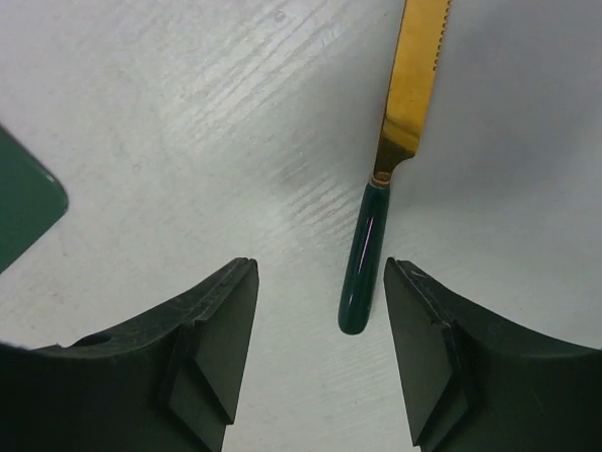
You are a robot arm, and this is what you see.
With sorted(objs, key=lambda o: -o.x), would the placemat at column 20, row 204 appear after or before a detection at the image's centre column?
after
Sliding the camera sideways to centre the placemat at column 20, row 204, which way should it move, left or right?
left
